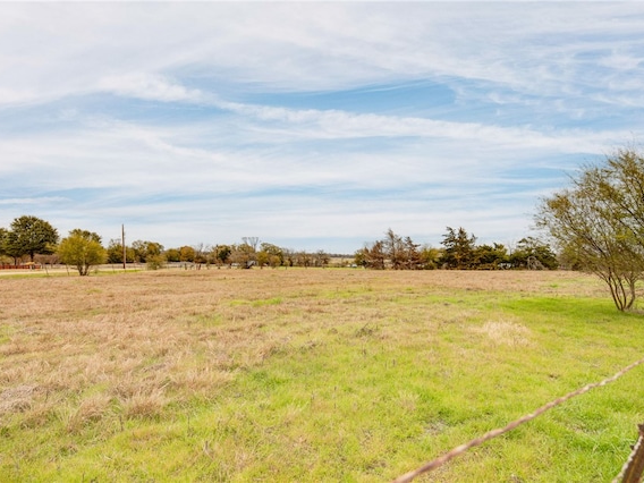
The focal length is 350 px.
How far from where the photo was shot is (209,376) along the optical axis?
21.5 ft

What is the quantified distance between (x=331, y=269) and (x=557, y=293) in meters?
51.4

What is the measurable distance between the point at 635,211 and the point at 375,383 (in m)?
13.5

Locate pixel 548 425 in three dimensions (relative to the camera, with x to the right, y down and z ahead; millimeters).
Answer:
(3222, 2629, 4972)

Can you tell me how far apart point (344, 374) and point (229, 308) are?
382 inches

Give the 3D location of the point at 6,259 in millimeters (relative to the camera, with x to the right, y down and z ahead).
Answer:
(-70014, 3971, 77092)

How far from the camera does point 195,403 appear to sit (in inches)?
226

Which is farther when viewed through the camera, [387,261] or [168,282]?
[387,261]

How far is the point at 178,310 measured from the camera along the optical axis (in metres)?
15.2

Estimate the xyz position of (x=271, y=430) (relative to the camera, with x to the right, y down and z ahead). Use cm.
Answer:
(-70, 264, 486)

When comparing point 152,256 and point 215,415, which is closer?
point 215,415

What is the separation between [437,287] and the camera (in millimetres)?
26821

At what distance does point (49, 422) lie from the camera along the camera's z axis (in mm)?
5114

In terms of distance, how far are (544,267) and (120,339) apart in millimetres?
72787

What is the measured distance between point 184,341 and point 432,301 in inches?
522

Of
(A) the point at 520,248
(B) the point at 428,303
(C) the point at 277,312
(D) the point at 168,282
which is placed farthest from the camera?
(A) the point at 520,248

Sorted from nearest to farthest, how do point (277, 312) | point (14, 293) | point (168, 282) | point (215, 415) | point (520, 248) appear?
point (215, 415) < point (277, 312) < point (14, 293) < point (168, 282) < point (520, 248)

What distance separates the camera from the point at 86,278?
40.0 metres

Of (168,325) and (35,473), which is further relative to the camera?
(168,325)

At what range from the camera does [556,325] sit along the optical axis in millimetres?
11709

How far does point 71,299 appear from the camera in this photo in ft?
62.4

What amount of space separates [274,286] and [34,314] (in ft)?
54.4

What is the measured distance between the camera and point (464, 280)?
35510mm
